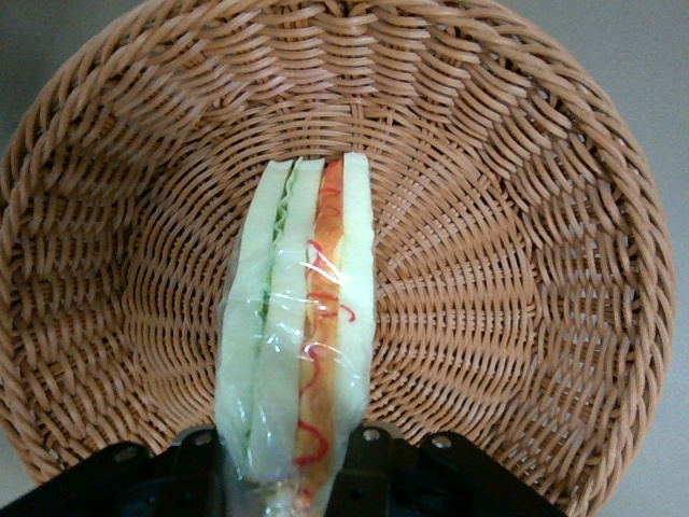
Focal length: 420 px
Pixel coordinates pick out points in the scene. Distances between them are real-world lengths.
The direct distance between the point at (339, 381) and the point at (363, 410) works out to 0.013 m.
Relative to the camera, the point at (339, 381) sits at a depth of 0.128 m.
The point at (363, 410) is at a depth of 0.130 m.
From where the picture was taken, the point at (128, 190) is about 0.203 m away.
Along the camera's viewing axis, the point at (79, 179) is 0.183 m out.
Depth comparison of the point at (30, 192) and the point at (659, 82): the farther is the point at (659, 82).
The point at (79, 179) and the point at (342, 124) sit about 0.121 m from each other.
